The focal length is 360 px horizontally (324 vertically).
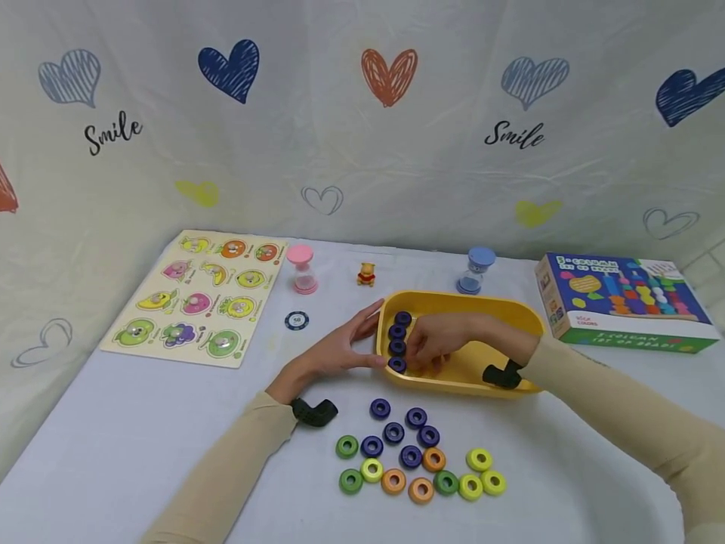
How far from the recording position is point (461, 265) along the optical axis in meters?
0.68

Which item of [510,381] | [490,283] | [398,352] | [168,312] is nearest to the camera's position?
[510,381]

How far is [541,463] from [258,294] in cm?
50.3

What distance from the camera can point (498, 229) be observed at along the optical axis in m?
0.69

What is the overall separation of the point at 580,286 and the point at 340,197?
0.44 meters

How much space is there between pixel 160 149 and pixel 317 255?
0.33 m

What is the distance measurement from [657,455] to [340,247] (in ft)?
1.85

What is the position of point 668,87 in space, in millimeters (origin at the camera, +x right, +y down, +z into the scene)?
(395, -264, 455)

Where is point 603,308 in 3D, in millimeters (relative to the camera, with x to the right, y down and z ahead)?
(377, 63, 553)

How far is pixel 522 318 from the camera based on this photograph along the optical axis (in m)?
0.56

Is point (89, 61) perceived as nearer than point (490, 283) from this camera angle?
Yes

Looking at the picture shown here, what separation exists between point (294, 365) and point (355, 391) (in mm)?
103

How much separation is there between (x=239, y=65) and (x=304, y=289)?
0.38 meters

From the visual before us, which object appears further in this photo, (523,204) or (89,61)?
(523,204)

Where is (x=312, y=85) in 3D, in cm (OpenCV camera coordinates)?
(-7.1, -29.2, 50.0)

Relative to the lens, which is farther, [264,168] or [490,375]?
[264,168]

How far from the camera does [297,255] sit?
1.876ft

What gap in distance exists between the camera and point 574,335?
1.786 feet

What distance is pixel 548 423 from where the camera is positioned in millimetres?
474

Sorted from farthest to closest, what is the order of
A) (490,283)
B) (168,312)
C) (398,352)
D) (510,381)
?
1. (490,283)
2. (168,312)
3. (398,352)
4. (510,381)

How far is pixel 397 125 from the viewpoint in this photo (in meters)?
0.54

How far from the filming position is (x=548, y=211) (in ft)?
2.09

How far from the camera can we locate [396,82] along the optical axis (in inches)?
18.92
